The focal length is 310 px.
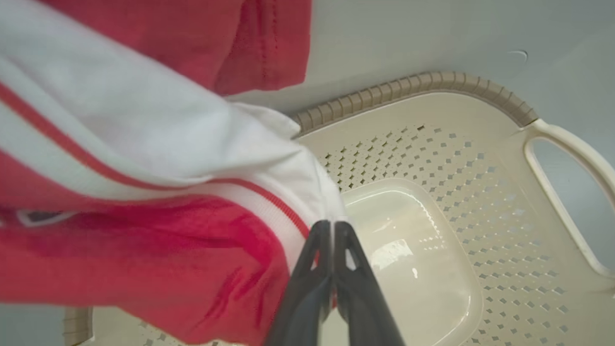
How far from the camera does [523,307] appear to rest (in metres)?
0.202

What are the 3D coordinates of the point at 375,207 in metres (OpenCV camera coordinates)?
(0.057, 0.030, 0.258)

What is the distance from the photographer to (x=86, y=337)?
0.140 metres

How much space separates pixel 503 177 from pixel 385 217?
103mm

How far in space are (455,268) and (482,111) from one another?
14.7 cm

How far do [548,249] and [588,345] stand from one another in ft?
0.181

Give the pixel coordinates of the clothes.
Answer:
(115,250)

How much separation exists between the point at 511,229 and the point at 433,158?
6.8cm

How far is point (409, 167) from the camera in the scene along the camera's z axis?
0.222 metres

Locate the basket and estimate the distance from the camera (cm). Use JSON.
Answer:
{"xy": [429, 80], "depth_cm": 15.0}

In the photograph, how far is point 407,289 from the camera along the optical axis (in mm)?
249

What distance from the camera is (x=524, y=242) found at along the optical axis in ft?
0.615

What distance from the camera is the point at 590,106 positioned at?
12.17 inches

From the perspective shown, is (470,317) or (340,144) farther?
(470,317)

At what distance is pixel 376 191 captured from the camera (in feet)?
0.816

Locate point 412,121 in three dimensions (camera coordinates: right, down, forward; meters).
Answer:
(0.059, -0.028, 0.170)

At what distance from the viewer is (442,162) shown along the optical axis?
0.205m

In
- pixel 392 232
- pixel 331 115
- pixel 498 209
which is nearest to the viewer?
pixel 331 115

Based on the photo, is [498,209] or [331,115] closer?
[331,115]
